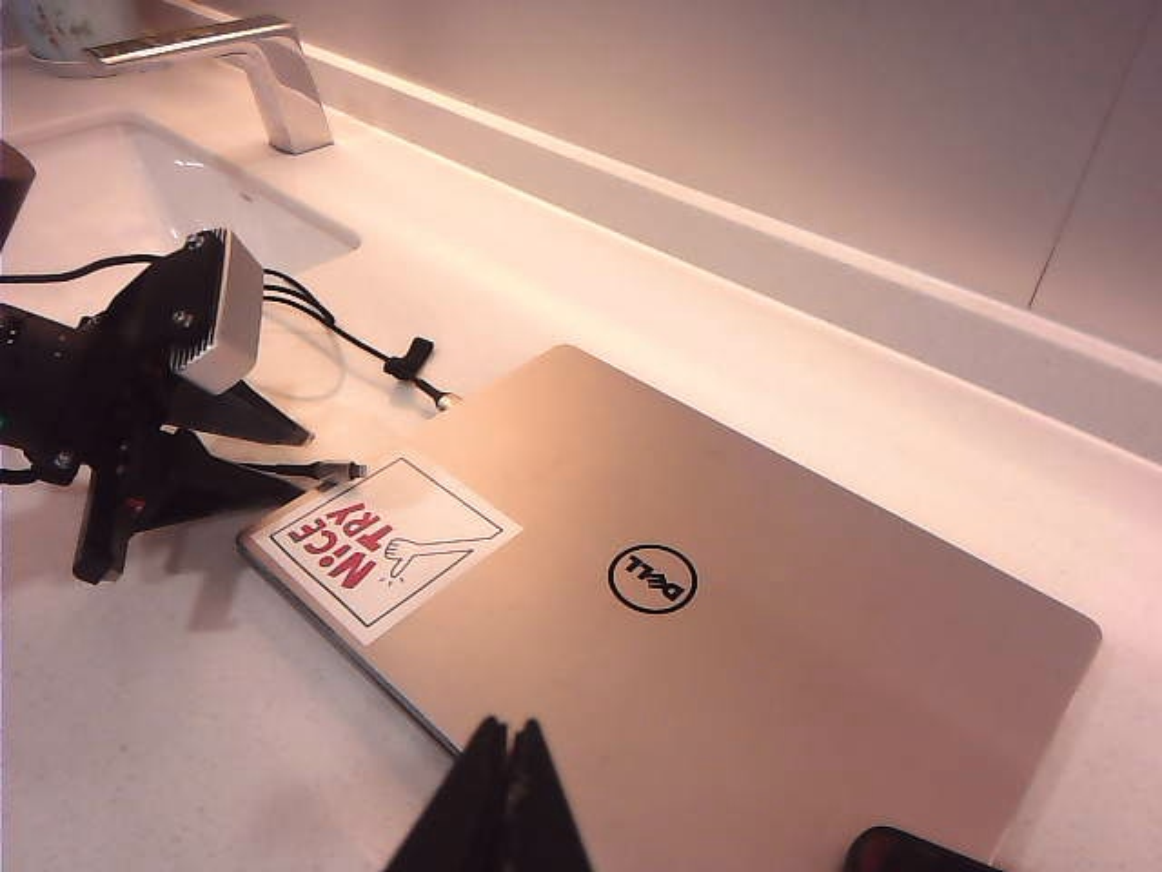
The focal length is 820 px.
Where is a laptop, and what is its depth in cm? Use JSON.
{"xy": [728, 636], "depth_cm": 34.6}
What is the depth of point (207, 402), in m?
0.40
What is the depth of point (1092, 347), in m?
0.47
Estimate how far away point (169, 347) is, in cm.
31.5
